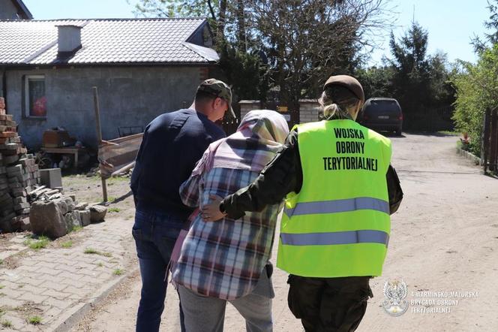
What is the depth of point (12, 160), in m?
6.965
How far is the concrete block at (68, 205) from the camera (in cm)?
690.8
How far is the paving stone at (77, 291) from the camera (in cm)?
471.5
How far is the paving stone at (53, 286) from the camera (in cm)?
479.3
